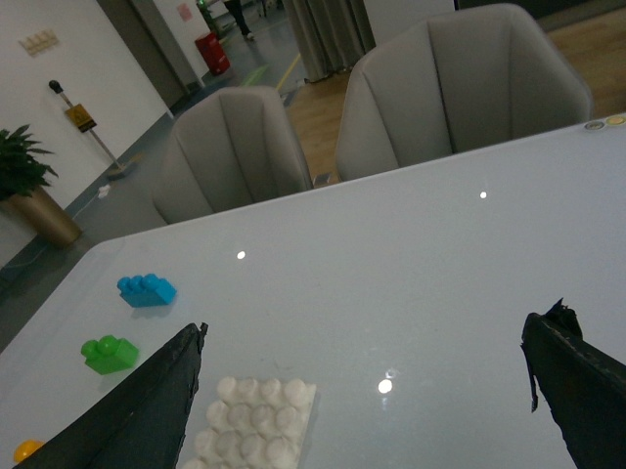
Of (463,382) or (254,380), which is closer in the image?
(463,382)

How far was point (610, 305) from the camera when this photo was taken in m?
0.402

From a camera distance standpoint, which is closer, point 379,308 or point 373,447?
point 373,447

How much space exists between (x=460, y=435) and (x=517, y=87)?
0.667 meters

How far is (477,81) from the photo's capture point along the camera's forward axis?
30.83 inches

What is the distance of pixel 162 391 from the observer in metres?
0.079

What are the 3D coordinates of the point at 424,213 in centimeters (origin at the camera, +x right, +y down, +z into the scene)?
(17.7, -4.1, 61.9)

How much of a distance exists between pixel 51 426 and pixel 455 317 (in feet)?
1.982

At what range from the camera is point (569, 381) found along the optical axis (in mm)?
83

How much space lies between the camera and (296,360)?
1.636ft

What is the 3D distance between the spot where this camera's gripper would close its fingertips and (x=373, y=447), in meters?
0.343

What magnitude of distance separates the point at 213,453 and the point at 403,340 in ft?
0.805

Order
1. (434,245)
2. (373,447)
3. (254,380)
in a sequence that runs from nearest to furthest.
1. (373,447)
2. (254,380)
3. (434,245)

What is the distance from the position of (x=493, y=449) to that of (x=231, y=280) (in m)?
0.466

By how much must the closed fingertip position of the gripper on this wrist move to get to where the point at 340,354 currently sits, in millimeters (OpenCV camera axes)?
(25, 120, 380)

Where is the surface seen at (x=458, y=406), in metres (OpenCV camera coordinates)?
(0.143, 0.166, 0.383)

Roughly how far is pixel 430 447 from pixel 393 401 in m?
0.059

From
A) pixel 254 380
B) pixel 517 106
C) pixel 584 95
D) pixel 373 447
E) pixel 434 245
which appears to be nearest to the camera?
pixel 373 447

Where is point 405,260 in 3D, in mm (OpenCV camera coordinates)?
(132, 31, 562)

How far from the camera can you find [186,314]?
2.151 feet

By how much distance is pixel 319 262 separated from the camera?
63.1cm

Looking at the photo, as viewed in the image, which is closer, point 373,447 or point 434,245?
point 373,447

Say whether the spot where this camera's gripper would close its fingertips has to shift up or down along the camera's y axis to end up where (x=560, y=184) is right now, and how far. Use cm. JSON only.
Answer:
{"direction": "up", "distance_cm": 10.2}

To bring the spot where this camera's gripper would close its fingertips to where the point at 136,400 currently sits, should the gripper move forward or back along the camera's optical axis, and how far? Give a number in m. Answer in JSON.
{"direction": "back", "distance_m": 0.028}

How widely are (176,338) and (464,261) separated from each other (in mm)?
489

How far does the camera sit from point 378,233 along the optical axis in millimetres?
629

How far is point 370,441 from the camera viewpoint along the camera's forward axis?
0.390 metres
